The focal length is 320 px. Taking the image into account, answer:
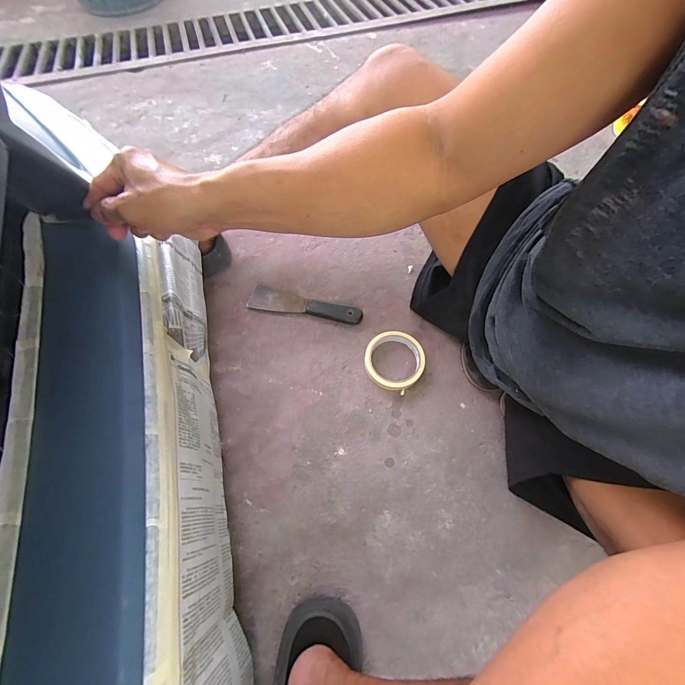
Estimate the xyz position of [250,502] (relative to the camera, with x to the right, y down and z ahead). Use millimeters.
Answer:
(-125, 216, 437)

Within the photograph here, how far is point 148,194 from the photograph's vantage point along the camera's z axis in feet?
0.913

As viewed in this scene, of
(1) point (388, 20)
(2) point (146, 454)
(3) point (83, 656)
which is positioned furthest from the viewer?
(1) point (388, 20)

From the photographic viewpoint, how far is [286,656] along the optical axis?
13.32 inches

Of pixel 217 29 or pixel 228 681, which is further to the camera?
pixel 217 29

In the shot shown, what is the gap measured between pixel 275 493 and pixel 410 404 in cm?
23.1

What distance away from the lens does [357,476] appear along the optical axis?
0.452 m

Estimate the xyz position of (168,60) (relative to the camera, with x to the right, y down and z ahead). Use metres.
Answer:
(-0.465, -0.755, 0.865)

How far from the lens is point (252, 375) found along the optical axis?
51.3 cm

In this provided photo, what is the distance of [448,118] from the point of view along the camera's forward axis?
249mm

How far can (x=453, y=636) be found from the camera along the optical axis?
1.244 ft

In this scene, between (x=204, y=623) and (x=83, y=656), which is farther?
(x=204, y=623)

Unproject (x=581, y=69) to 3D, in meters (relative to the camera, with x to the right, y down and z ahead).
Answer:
(0.136, -0.156, 0.184)

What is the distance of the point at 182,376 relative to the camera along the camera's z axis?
359mm

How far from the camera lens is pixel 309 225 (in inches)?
12.40

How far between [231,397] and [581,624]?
0.446m

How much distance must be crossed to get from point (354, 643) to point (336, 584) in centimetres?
6.4

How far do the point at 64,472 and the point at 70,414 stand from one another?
46 millimetres

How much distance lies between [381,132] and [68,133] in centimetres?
52.2

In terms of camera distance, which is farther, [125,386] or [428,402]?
[428,402]

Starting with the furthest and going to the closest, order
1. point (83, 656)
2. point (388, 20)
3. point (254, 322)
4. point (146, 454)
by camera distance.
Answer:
1. point (388, 20)
2. point (254, 322)
3. point (146, 454)
4. point (83, 656)

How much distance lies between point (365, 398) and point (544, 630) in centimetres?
31.6

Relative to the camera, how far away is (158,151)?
72.9cm
